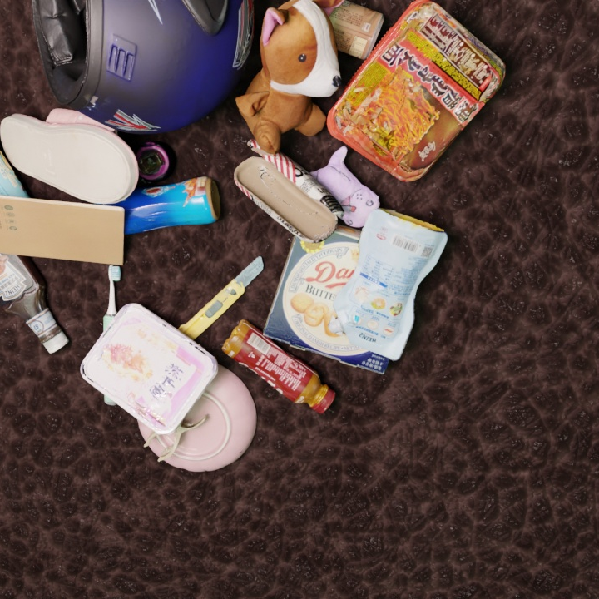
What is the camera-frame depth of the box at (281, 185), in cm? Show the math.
Edge pixels: (243, 161), (333, 232)
Real size across the view ≈ 15.3 cm
Apparent size = sqrt((333 - 243)^2 + (232 - 161)^2) = 115 px
Focal length ≈ 760 px
Distance = focal length * real size / apparent size = 760 * 15.3 / 115 = 101.1 cm
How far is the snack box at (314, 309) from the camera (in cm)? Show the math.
Edge pixels: (344, 226), (344, 363)
Real size across the view ≈ 19.3 cm
Apparent size = 363 - 226 = 137 px
Distance = focal length * real size / apparent size = 760 * 19.3 / 137 = 107.1 cm
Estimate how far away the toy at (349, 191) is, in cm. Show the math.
Edge pixels: (329, 160), (367, 216)
Real size across the view ≈ 9.1 cm
Apparent size = sqrt((367 - 329)^2 + (216 - 160)^2) = 68 px
Distance = focal length * real size / apparent size = 760 * 9.1 / 68 = 101.7 cm
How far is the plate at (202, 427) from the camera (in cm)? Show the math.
Edge pixels: (157, 459), (250, 394)
Real size across the view ≈ 17.5 cm
Apparent size = sqrt((250 - 157)^2 + (459 - 394)^2) = 113 px
Distance = focal length * real size / apparent size = 760 * 17.5 / 113 = 117.7 cm
